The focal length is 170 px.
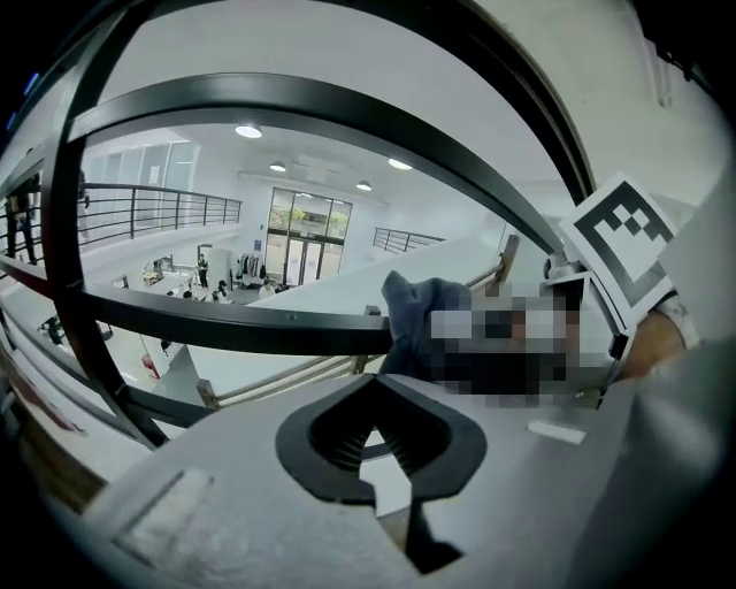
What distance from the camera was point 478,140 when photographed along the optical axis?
2449 mm

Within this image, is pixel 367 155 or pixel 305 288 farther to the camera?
pixel 367 155

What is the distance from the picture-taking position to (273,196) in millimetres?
6144

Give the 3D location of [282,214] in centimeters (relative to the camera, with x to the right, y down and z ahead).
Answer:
(-367.5, -310.3, 654.2)

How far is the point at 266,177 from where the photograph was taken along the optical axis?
5.281m

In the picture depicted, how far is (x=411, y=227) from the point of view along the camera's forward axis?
5.219 m

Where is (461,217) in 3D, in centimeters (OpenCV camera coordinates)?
(202.0, -153.2, 337.6)

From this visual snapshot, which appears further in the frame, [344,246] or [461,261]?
[344,246]

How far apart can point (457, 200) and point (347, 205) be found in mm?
5037

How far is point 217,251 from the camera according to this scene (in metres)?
5.633

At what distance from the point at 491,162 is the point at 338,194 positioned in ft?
19.477

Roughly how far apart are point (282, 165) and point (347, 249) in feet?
14.202

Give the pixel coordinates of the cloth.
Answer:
[416,315]

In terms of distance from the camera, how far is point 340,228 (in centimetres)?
750.7

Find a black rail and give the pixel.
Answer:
(230,322)

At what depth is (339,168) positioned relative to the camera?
16.299 ft

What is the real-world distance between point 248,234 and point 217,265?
1844 mm

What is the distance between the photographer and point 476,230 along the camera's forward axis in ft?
10.165
